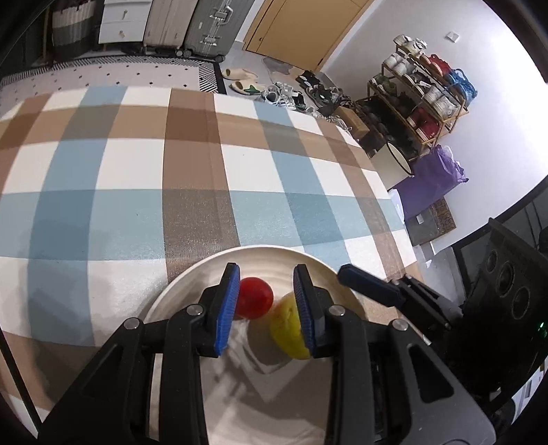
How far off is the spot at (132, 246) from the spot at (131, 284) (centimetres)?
Straight line: 3 cm.

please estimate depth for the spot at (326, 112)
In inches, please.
Its depth is about 53 in.

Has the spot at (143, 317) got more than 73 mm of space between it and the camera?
Yes

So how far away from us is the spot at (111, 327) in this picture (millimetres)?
Estimated at 102 mm.

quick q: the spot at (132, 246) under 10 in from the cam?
Yes

